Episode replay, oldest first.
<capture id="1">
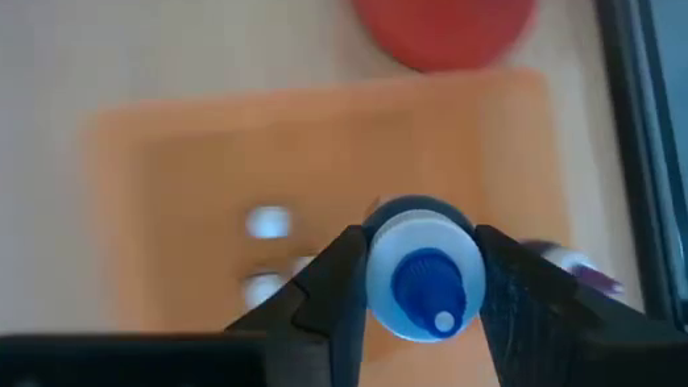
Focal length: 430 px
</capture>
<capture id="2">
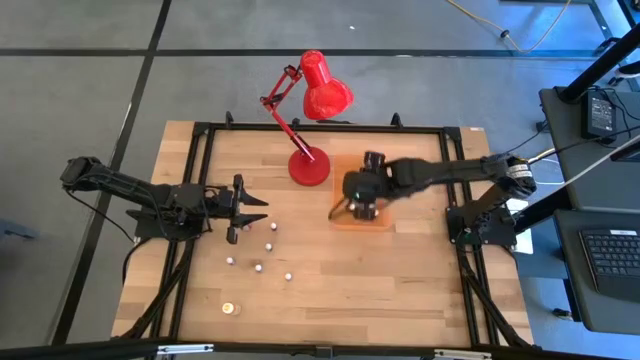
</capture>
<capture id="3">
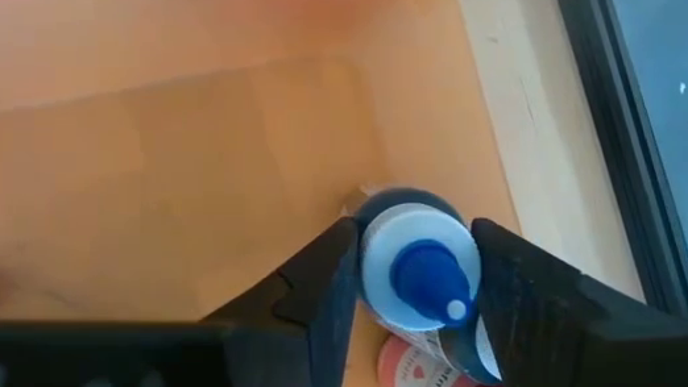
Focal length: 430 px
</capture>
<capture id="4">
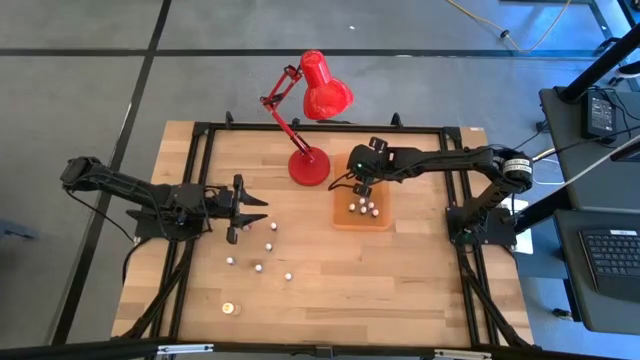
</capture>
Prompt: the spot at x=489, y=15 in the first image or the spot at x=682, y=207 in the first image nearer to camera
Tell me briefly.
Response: The spot at x=489, y=15 in the first image.

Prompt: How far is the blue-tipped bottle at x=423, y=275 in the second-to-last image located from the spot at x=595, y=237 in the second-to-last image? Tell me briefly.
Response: approx 214 mm

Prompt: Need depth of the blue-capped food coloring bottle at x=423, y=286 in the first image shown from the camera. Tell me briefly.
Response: 86 mm.

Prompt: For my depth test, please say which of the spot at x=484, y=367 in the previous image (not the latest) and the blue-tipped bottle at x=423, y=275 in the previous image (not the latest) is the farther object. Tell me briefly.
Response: Looks like the spot at x=484, y=367 in the previous image (not the latest).

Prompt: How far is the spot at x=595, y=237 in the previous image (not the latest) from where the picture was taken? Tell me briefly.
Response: It's about 250 mm away.

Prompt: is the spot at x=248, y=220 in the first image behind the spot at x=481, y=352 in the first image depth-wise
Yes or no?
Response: no

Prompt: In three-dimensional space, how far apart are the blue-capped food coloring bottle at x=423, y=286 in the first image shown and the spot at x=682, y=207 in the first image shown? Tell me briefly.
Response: ~417 mm

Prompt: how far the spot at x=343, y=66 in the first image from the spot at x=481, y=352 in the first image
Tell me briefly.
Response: It's about 232 mm.

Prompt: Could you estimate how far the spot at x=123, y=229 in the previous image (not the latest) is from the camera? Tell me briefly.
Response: The camera is 168 mm from the spot at x=123, y=229 in the previous image (not the latest).

